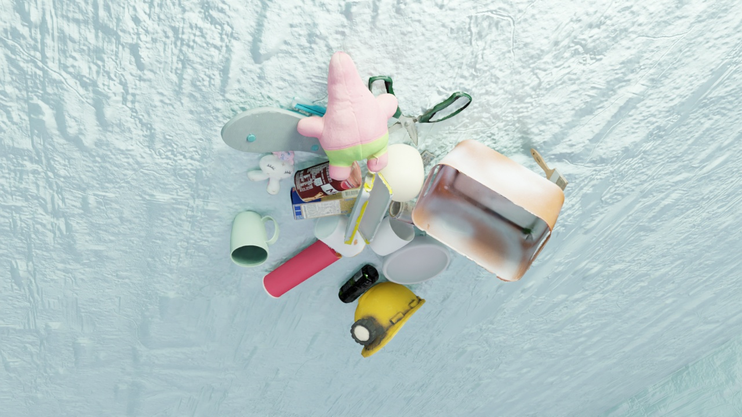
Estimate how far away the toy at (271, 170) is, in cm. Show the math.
Endpoints: (294, 154), (266, 188)
Actual span ≈ 8.8 cm
Span in the image = √((294 - 266)² + (188 - 154)²) = 44 px
Focal length ≈ 530 px
Depth = focal length · actual span / span in the image = 530 · 8.8 / 44 = 106.0 cm
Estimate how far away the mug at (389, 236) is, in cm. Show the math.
Endpoints: (402, 221), (383, 256)
Actual span ≈ 9.6 cm
Span in the image = √((402 - 383)² + (256 - 221)²) = 40 px
Depth = focal length · actual span / span in the image = 530 · 9.6 / 40 = 127.2 cm
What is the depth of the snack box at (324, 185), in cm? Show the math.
Endpoints: (294, 188), (360, 169)
Actual span ≈ 13.9 cm
Span in the image = √((360 - 294)² + (188 - 169)²) = 69 px
Depth = focal length · actual span / span in the image = 530 · 13.9 / 69 = 106.8 cm
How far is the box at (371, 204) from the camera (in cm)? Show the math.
Endpoints: (377, 173), (351, 243)
Actual span ≈ 15.6 cm
Span in the image = √((377 - 351)² + (243 - 173)²) = 75 px
Depth = focal length · actual span / span in the image = 530 · 15.6 / 75 = 110.2 cm
